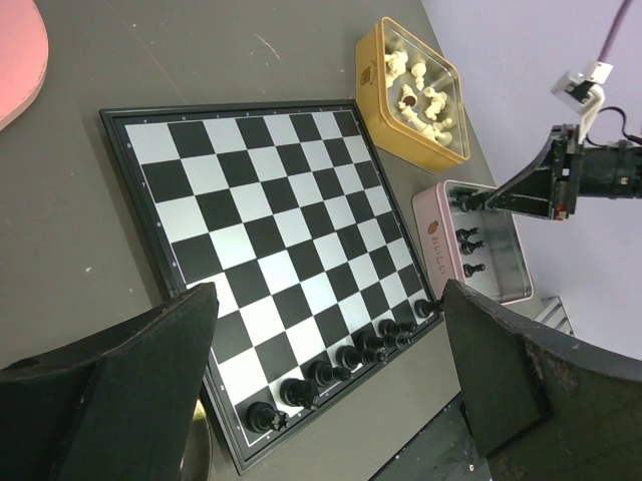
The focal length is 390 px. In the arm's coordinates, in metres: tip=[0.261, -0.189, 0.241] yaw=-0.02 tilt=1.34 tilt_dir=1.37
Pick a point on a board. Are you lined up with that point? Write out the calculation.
Board: pixel (262, 230)
Where the gripper would land if lowered straight down: (164, 352)
Offset right in the image ≈ 0.067 m
Offset up in the image ≈ 0.117 m
Image right, in the arm's axes = (cos(yaw), sin(yaw)) = (cos(-0.02), sin(-0.02)) = (1.000, -0.020)
Image up, in the arm's axes = (-sin(yaw), cos(yaw)) = (0.020, 1.000)
Move = offset right · image right + offset up · image up = 0.067 · (1.000, -0.020) + 0.117 · (0.020, 1.000) = (0.069, 0.116) m
New position = tip + move = (0.261, -0.189) + (0.069, 0.116) = (0.330, -0.073) m
Length of the move = √(0.069² + 0.116²) = 0.135 m
Lined up (within 0.02 m)? 0.135 ≥ 0.02, so no
